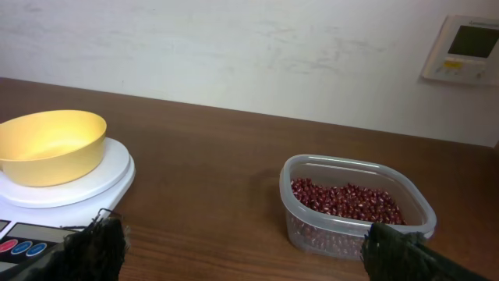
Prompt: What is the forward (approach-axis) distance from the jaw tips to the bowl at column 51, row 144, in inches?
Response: 9.1 in.

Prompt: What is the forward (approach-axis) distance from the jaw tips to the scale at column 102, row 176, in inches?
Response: 7.5 in.

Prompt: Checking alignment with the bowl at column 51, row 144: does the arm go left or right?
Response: Left.

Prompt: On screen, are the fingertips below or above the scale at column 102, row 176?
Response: Below.

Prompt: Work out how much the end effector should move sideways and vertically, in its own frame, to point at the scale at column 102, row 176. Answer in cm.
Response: Left 17.9 cm; down 9.8 cm.

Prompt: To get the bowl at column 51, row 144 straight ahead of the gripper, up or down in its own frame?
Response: Down.

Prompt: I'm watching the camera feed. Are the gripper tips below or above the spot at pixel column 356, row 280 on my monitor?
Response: Above.

